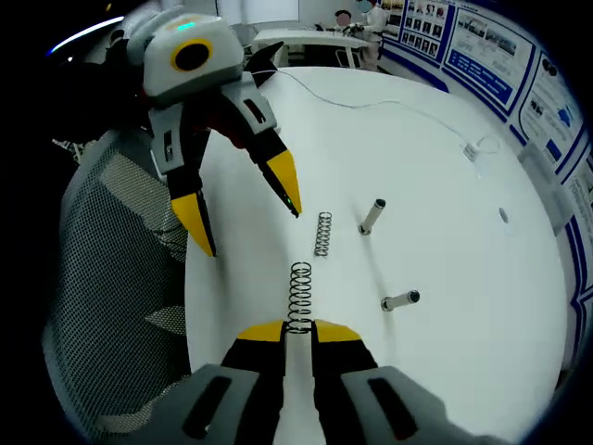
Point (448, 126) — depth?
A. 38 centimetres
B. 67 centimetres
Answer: A
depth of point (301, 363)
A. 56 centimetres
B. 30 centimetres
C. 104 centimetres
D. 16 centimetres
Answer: D
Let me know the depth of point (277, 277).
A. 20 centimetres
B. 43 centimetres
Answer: A
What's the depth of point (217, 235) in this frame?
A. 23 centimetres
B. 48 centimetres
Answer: A
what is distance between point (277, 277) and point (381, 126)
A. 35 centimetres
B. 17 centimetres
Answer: A
